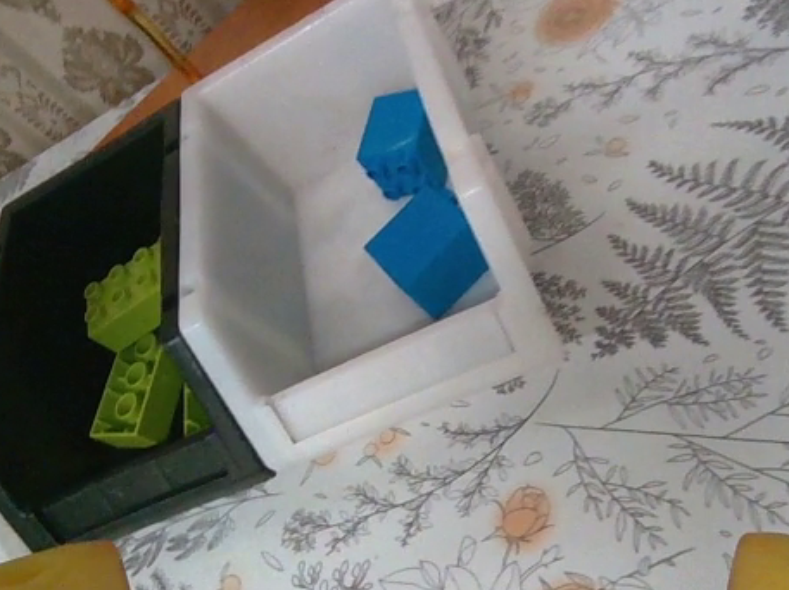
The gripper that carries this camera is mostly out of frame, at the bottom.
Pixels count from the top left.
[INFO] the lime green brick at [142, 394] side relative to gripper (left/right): left
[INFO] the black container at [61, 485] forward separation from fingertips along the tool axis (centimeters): 17
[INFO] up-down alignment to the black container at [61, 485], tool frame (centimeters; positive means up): -12
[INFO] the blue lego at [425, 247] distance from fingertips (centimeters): 19
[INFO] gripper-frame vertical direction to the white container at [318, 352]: down
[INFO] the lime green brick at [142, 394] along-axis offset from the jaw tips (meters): 0.21
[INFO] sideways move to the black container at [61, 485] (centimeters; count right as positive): -16
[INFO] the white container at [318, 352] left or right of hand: left
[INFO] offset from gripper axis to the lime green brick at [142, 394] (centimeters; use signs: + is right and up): [-13, -10]
